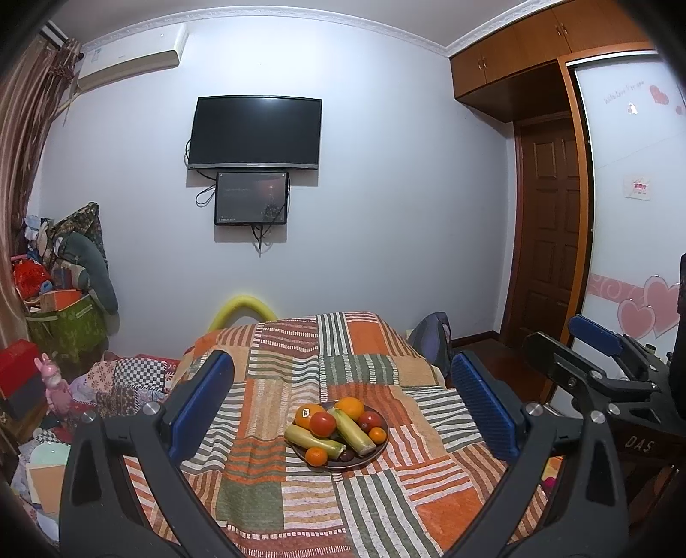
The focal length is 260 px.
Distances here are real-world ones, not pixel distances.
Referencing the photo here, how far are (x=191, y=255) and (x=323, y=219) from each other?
785 mm

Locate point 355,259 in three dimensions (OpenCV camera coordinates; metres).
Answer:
(0.068, -0.107, 1.607)

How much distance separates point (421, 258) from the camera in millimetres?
1753

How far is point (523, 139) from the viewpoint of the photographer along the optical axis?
166.1 centimetres

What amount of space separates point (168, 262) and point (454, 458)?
155.4 cm

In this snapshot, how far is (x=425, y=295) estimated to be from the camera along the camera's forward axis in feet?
6.009

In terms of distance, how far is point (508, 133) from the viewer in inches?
70.03

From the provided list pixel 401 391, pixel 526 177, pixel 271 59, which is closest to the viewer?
pixel 401 391

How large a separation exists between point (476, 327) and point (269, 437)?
2131mm

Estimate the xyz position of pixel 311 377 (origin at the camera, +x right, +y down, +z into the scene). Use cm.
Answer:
(-8.4, 25.8, 63.8)

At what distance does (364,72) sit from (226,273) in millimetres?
1547

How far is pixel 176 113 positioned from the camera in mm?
1079

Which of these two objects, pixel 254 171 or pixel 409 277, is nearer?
pixel 254 171

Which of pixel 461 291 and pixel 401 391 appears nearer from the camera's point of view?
pixel 401 391

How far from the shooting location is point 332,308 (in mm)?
1625

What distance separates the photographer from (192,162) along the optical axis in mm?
1130

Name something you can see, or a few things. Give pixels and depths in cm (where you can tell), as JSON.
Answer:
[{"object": "wooden door", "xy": [551, 241], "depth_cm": 156.2}, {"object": "striped patchwork cloth", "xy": [266, 507]}, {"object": "dark plate", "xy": [364, 461], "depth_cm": 37.2}]

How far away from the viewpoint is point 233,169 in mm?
1231
